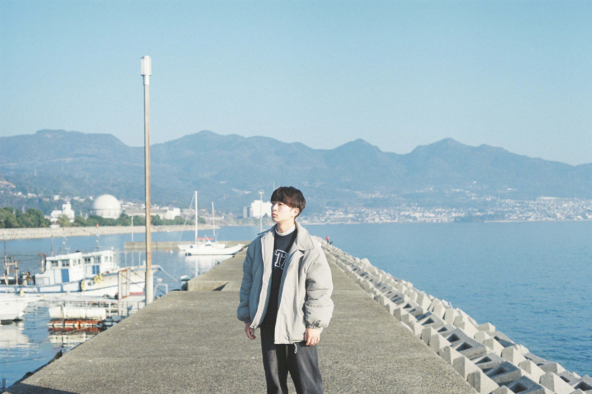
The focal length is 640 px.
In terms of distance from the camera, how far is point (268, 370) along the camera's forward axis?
12.3ft

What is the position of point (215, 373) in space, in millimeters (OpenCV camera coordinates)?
(-706, 1558, 5598)

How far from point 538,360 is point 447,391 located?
6.81 metres

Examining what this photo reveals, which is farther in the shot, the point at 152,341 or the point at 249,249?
the point at 152,341

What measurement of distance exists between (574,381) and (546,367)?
0.39 metres

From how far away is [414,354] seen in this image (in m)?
6.25

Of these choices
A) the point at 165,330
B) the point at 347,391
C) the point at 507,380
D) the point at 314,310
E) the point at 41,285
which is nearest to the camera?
the point at 314,310

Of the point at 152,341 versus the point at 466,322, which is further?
the point at 466,322

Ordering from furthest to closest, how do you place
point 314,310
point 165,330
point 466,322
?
point 466,322, point 165,330, point 314,310

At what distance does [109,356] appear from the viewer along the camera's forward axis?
20.7 ft

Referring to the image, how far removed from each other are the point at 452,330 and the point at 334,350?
305cm

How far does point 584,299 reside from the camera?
31812mm

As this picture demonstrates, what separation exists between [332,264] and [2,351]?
33.5 ft

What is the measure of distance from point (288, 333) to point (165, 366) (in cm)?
268

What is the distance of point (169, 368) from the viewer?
19.0 feet

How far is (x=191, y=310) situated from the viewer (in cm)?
928

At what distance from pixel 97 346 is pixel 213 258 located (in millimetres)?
49680

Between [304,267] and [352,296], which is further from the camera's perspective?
[352,296]

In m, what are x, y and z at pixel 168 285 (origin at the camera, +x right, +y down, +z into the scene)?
(-6.43, 4.46, 32.19)

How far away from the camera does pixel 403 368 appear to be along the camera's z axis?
5723mm

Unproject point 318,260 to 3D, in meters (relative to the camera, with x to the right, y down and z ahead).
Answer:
(0.13, 0.36, 3.57)

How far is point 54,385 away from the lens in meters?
5.25

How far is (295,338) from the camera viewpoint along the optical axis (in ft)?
11.7
